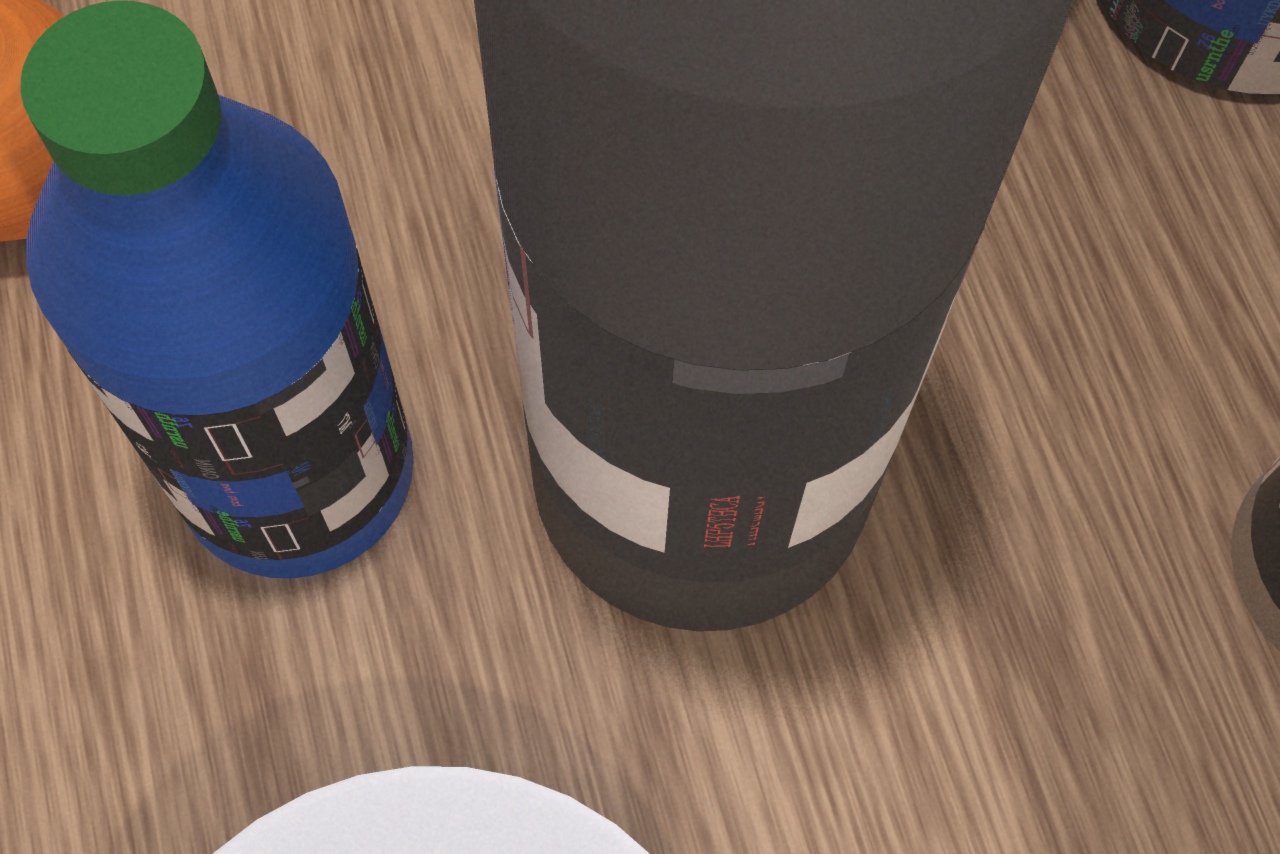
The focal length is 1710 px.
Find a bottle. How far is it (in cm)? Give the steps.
Position in the image: (212, 295)
Endpoints: (83, 373), (341, 197)
Apparent size = √((341 − 83)² + (373 − 197)²) = 312 px
Physical size ≈ 6.0 cm
Depth = focal length × physical size ÷ apparent size = 1710 × 6.0 ÷ 312 = 32.9 cm
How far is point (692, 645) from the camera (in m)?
0.425
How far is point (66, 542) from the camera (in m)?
0.433
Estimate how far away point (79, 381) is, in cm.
45.0
